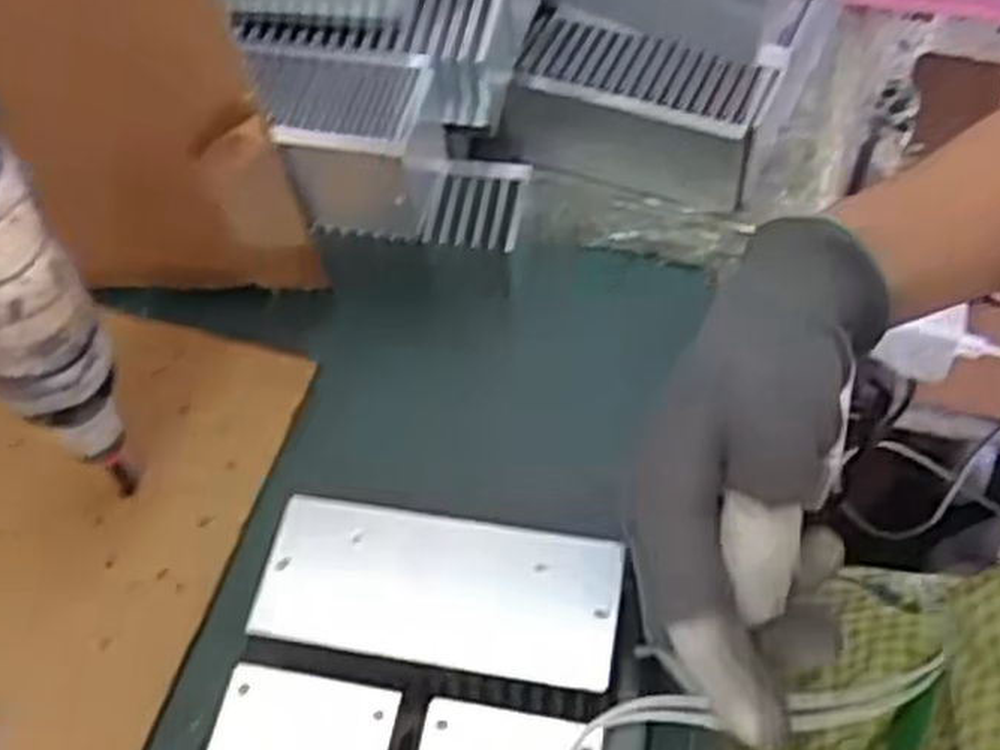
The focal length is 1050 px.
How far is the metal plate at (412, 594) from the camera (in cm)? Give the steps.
Edges: (264, 567), (618, 623)
Physical size ~ 11.9 cm
Size in pixels = sqrt((618 - 264)**2 + (623 - 567)**2) = 358 px
Depth = focal length * physical size / size in pixels = 1050 * 11.9 / 358 = 34.9 cm
